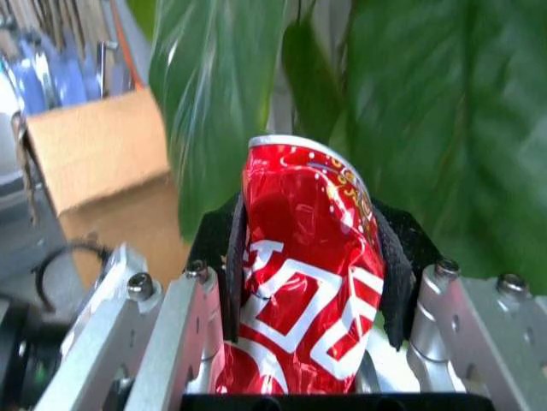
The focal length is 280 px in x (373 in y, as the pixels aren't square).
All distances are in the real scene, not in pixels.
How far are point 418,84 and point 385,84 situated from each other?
25 mm

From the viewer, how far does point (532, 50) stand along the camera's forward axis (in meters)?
0.17

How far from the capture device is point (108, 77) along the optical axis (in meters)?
1.04

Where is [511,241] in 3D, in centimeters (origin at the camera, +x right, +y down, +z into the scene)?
(15.5, 1.6, 17.3)

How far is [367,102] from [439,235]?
3.98 inches

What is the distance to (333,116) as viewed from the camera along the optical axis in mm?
257

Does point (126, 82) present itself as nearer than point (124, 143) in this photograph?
No

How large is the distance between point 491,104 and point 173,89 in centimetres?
26.5

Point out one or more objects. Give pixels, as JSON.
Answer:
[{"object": "crushed red can", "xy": [303, 295]}]

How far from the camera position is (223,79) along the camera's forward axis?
224 mm

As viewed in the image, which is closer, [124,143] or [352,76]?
[352,76]

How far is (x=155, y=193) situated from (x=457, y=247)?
764 mm

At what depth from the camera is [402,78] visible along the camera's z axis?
21.8cm

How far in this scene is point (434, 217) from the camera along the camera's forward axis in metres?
0.22

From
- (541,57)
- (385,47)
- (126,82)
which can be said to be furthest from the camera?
(126,82)

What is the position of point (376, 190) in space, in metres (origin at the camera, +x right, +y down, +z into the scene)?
(0.098, -0.011, 0.252)

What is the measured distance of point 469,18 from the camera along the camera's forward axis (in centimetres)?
18.7

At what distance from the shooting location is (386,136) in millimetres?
233
